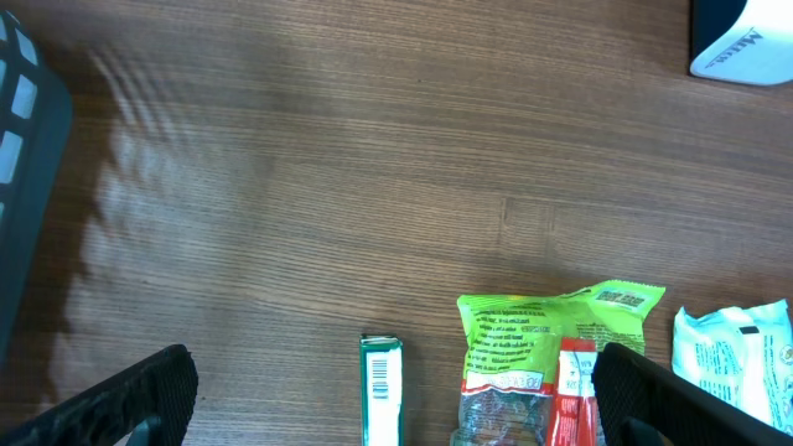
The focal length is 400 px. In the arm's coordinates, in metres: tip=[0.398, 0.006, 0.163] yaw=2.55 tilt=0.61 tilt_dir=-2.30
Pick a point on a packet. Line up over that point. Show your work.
Packet: at (516, 326)
Going straight down, the gripper lands at: (370, 312)
Offset right in the picture ≈ 0.085 m
Offset up in the picture ≈ -0.006 m
Picture right, in the arm's axes = (cos(yaw), sin(yaw)) = (cos(2.55), sin(2.55)) = (-0.830, 0.558)
Picture up, in the arm's axes = (-sin(yaw), cos(yaw)) = (-0.558, -0.830)
Move = offset right * picture right + offset up * picture up = 0.085 * (-0.830, 0.558) + (-0.006) * (-0.558, -0.830) = (-0.067, 0.052) m
New position = tip + move = (0.398, 0.006) + (-0.067, 0.052) = (0.331, 0.058) m
Length of the move = sqrt((-0.067)^2 + 0.052^2) = 0.085 m
Lined up before moving (within 0.02 m)? 0.085 >= 0.02, so no
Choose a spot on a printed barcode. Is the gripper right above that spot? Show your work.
Printed barcode: at (378, 363)
Going straight down, the gripper lands at: (370, 312)
Offset right in the picture ≈ 0.003 m
Offset up in the picture ≈ -0.027 m
Picture right, in the arm's axes = (cos(yaw), sin(yaw)) = (cos(2.55), sin(2.55)) = (-0.830, 0.558)
Picture up, in the arm's axes = (-sin(yaw), cos(yaw)) = (-0.558, -0.830)
Move = offset right * picture right + offset up * picture up = 0.003 * (-0.830, 0.558) + (-0.027) * (-0.558, -0.830) = (0.013, 0.024) m
New position = tip + move = (0.398, 0.006) + (0.013, 0.024) = (0.411, 0.030) m
Length of the move = sqrt(0.013^2 + 0.024^2) = 0.027 m
Lined up (within 0.02 m)? 0.027 >= 0.02, so no
